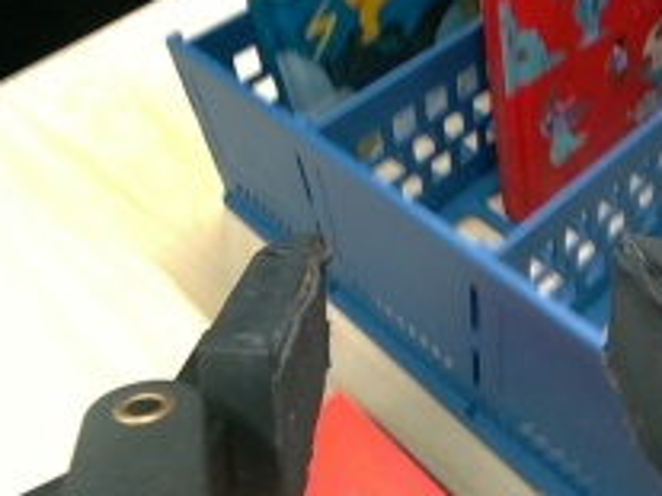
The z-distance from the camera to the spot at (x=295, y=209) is 28.3 cm.
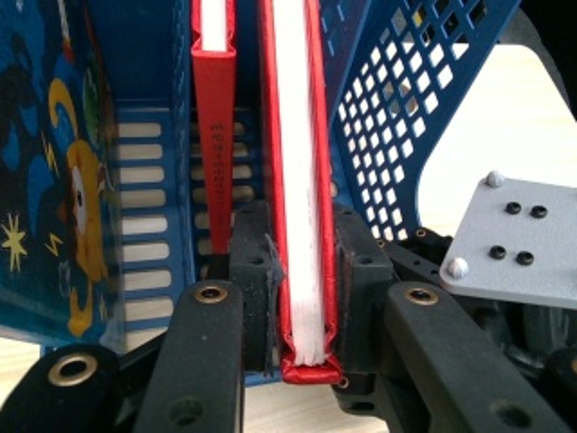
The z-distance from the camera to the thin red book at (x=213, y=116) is 11.9 cm.
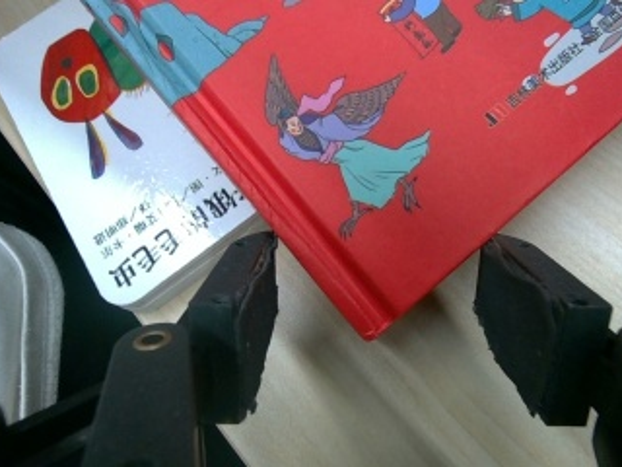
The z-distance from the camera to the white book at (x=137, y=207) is 13.3 cm.
